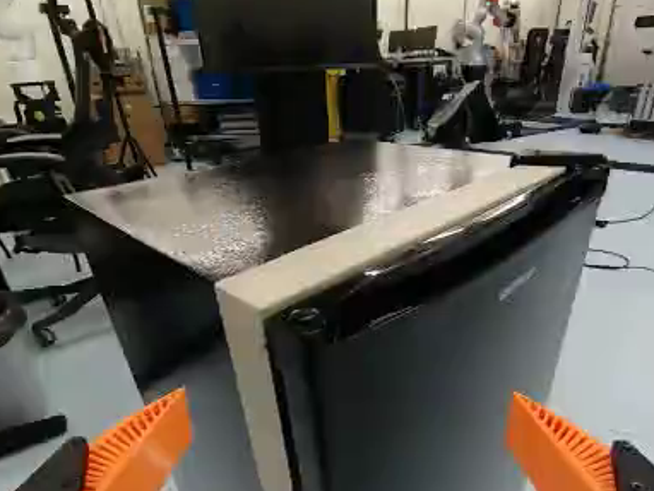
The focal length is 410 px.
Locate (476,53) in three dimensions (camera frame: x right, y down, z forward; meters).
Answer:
(1.968, -2.466, 5.663)

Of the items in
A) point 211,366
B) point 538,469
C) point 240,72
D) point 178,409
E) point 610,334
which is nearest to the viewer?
point 538,469

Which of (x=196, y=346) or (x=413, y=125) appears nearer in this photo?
(x=196, y=346)

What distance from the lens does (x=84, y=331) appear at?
171.0 centimetres

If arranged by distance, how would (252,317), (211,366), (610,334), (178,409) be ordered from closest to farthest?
(178,409) → (252,317) → (211,366) → (610,334)

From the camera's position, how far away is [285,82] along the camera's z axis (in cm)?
407.3

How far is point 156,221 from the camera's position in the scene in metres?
0.370

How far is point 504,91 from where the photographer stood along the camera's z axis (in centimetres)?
740.1

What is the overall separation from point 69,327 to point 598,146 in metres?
5.490

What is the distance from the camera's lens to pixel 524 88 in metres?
7.550

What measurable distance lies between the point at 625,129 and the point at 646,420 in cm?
582.8

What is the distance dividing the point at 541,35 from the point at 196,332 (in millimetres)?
9234

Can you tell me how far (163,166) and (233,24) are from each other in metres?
1.725

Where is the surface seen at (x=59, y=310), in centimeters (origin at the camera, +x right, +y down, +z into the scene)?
(-112.5, 28.2, 176.2)

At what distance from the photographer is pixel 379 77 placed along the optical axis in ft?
15.061

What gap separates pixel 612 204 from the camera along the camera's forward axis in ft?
9.482

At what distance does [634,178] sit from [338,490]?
4244mm

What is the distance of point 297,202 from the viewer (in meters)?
0.399

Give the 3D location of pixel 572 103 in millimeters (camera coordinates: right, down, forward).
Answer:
(4473, -2550, 7622)

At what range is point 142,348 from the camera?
45.0 centimetres

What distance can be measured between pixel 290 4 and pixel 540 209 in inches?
159.25

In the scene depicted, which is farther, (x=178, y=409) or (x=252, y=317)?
(x=252, y=317)

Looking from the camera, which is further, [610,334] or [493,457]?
[610,334]
